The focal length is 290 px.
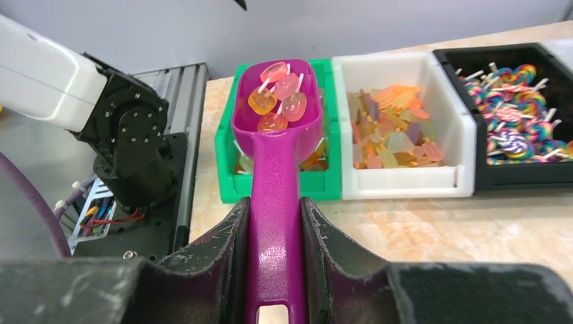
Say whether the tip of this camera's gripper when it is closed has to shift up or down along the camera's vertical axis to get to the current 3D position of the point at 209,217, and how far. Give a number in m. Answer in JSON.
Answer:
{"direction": "down", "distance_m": 0.037}

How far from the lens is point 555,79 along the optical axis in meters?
0.306

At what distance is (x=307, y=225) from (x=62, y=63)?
21.7cm

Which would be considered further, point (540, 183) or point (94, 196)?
point (94, 196)

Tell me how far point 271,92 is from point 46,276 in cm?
20.2

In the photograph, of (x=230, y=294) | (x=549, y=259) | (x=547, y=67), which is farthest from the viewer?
(x=547, y=67)

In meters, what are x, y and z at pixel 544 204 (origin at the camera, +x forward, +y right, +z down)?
(0.284, 0.253, 0.040)

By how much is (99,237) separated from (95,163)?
0.260ft

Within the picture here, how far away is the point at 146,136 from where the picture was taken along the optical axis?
0.875ft

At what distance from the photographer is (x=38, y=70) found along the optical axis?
20.0cm

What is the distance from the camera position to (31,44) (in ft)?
0.639

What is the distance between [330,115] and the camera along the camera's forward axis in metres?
0.294

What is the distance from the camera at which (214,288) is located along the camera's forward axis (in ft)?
0.198

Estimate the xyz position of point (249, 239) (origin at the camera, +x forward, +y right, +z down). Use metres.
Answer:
(0.115, -0.015, 0.030)

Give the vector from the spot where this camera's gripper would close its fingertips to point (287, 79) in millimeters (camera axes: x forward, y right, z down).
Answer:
(76, 5, -85)

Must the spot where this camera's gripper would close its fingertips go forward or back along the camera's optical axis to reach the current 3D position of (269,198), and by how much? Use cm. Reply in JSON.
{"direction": "back", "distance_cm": 2.1}

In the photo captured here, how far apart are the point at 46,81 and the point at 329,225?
22.5 cm

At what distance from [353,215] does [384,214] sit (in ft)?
0.099

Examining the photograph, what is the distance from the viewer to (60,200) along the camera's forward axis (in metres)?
0.353

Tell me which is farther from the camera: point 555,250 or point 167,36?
point 167,36

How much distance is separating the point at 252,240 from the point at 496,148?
298 mm

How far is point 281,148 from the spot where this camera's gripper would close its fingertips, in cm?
2.9

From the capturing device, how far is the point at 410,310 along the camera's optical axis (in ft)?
0.108

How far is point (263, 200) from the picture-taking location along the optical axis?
0.420 feet

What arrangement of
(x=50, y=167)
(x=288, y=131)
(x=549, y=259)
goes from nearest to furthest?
(x=288, y=131)
(x=549, y=259)
(x=50, y=167)

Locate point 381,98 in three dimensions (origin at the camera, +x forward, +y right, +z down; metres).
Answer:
(0.376, 0.122, -0.084)

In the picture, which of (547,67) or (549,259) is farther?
(547,67)
